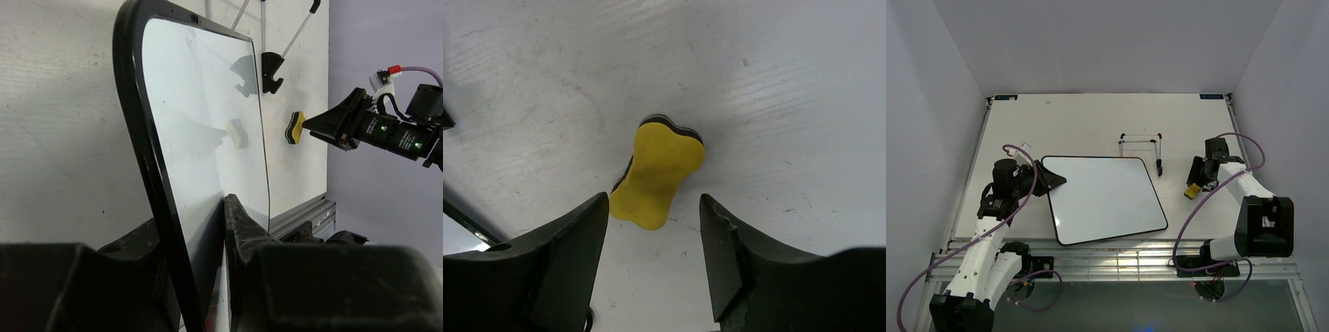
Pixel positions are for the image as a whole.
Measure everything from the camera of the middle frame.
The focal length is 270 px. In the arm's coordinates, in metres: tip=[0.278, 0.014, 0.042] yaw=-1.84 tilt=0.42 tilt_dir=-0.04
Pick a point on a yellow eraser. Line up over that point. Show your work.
Yellow eraser: pixel (657, 178)
Going straight down, the gripper lands at: (657, 185)
Gap right in the image ~ 0.001 m
Gap up in the image ~ 0.004 m
Image right, in the arm's axes = (cos(yaw), sin(yaw)) = (cos(-1.84), sin(-1.84)) = (-0.266, -0.964)
Image up, in the arm's axes = (-sin(yaw), cos(yaw)) = (0.964, -0.266)
Move = gap right * image right + gap up * image up = 0.001 * (-0.266, -0.964) + 0.004 * (0.964, -0.266) = (0.004, -0.002) m
New position = tip + move = (0.278, 0.014) + (0.004, -0.002) = (0.282, 0.012) m
Distance to move = sqrt(0.004**2 + (-0.002)**2) = 0.004 m
Lined up before moving (within 0.02 m)? 0.004 < 0.02, so yes
